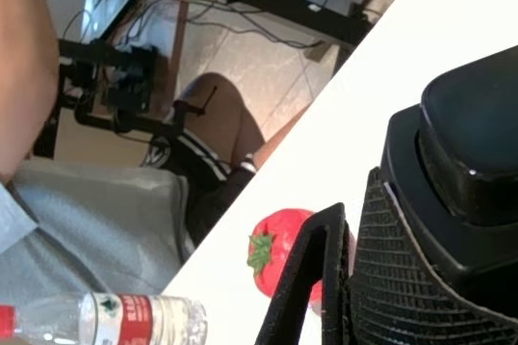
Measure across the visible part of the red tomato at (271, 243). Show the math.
Physical size ≈ 6.1 cm
Opposite edges: (255, 279), (288, 209)
Apparent size = √((288 − 255)² + (279 − 209)²) = 77 px
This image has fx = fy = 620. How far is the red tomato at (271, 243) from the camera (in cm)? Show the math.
Depth = focal length × physical size ÷ apparent size = 620 × 6.1 ÷ 77 = 49.1 cm
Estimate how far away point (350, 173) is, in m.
0.49
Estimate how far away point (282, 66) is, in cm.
208.0
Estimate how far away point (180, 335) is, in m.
0.68
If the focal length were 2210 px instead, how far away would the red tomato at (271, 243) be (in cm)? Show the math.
Depth = focal length × physical size ÷ apparent size = 2210 × 6.1 ÷ 77 = 175.1 cm
